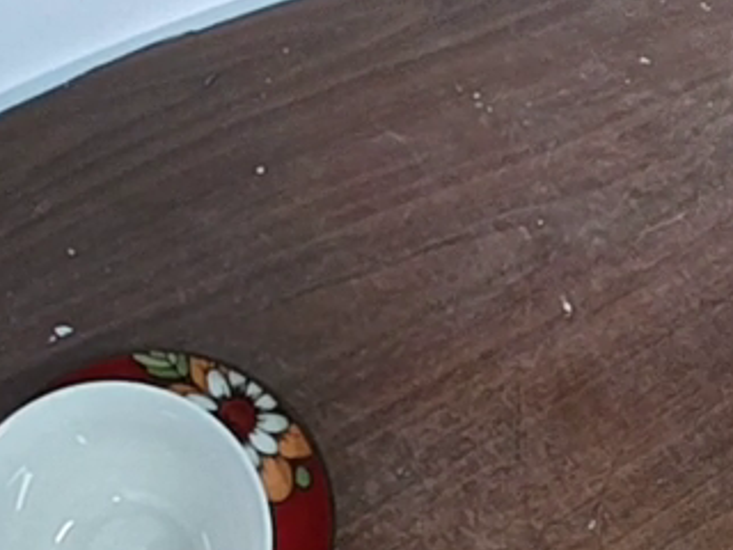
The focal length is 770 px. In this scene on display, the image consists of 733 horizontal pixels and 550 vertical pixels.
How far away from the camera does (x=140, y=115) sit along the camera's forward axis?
1.453 ft

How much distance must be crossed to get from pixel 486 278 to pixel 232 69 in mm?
209

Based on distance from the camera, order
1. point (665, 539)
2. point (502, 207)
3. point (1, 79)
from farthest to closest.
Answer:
point (1, 79)
point (502, 207)
point (665, 539)

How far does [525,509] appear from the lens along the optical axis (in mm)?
323

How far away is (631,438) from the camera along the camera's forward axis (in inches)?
13.61

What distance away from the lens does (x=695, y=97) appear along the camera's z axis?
1.608 feet

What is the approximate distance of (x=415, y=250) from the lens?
397 mm

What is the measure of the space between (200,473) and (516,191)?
0.244 metres

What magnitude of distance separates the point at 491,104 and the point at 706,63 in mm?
185

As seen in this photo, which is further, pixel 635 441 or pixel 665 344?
pixel 665 344

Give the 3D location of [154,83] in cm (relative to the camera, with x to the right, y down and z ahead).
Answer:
(-12.9, -12.1, 45.9)

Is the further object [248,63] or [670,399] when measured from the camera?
[248,63]

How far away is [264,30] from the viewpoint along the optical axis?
49.3cm

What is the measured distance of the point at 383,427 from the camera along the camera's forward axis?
0.340 m

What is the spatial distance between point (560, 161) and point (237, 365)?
0.733 ft

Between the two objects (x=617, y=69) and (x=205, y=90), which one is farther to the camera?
(x=617, y=69)

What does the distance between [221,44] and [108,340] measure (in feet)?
0.735

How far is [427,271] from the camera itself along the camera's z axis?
1.279ft

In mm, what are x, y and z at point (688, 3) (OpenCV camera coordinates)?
(255, -221, 557)

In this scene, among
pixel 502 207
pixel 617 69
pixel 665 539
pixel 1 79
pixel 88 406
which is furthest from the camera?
pixel 617 69

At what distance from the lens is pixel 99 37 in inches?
18.75

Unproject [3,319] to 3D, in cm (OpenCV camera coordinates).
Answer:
(-18.3, 1.9, 35.9)

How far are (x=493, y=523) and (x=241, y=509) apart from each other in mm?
121
